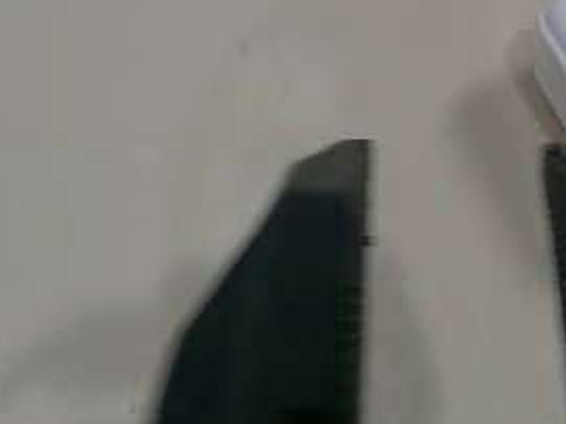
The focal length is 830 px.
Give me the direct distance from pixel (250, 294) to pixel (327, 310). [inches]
~0.3 in
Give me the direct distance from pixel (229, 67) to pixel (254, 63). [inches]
~0.3 in
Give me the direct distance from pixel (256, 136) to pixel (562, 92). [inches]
~3.3 in
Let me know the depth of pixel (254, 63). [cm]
~23.8 cm
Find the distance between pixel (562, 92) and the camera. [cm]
~17.6 cm
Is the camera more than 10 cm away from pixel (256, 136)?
yes
